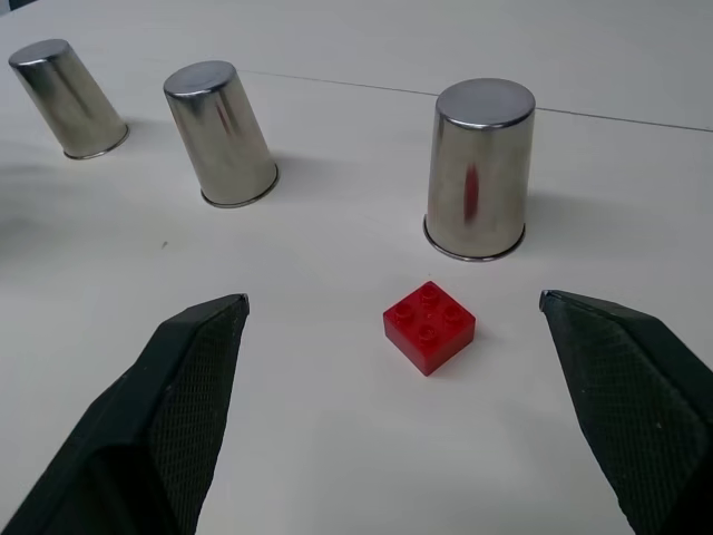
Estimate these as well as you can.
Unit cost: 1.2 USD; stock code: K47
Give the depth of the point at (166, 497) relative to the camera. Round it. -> about 6 centimeters
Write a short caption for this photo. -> Red brick and upturned metal cups on a white table
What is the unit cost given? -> 1.2 USD
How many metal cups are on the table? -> There are three metal cups.
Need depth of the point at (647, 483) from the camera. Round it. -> about 7 centimeters
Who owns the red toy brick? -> Can't tell from the photo.
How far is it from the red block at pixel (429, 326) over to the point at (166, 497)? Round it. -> about 15 centimeters
